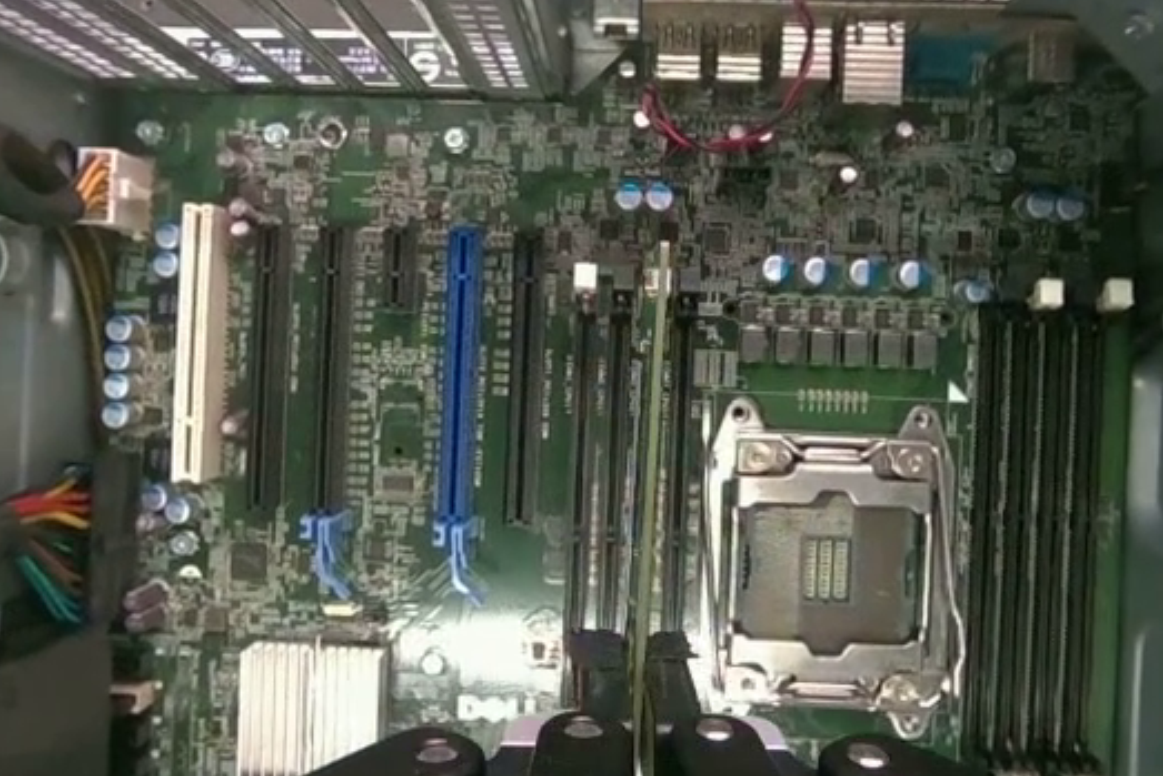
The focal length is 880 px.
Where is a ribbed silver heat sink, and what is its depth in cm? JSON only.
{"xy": [312, 703], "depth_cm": 27.0}
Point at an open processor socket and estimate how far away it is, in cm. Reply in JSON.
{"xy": [832, 556], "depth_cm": 26.9}
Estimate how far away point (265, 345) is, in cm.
27.2
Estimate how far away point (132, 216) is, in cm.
27.1
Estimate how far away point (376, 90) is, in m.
0.272
